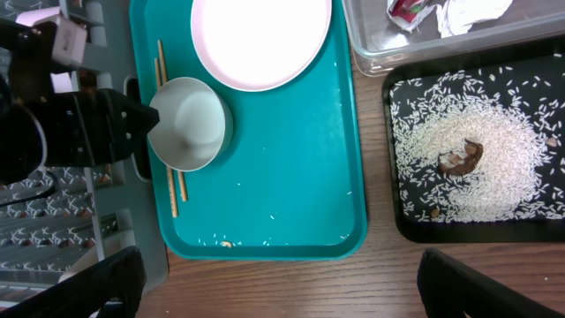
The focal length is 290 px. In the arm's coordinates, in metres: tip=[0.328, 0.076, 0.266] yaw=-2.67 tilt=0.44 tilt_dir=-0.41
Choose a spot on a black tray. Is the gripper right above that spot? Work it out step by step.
Black tray: pixel (544, 230)
Going straight down, the gripper lands at: (344, 166)
Offset right in the picture ≈ 0.203 m
Offset up in the picture ≈ -0.057 m
Picture right, in the arm's axes = (cos(yaw), sin(yaw)) = (cos(-2.67), sin(-2.67)) = (-0.891, -0.454)
Picture up, in the arm's axes = (-sin(yaw), cos(yaw)) = (0.454, -0.891)
Move = offset right × picture right + offset up × picture up = 0.203 × (-0.891, -0.454) + (-0.057) × (0.454, -0.891) = (-0.207, -0.041) m
Target = tip + move = (0.328, 0.076) + (-0.207, -0.041) = (0.121, 0.035) m
Length of the move = √((-0.207)² + (-0.041)²) = 0.211 m
Lined up (within 0.02 m)? 0.211 ≥ 0.02, so no
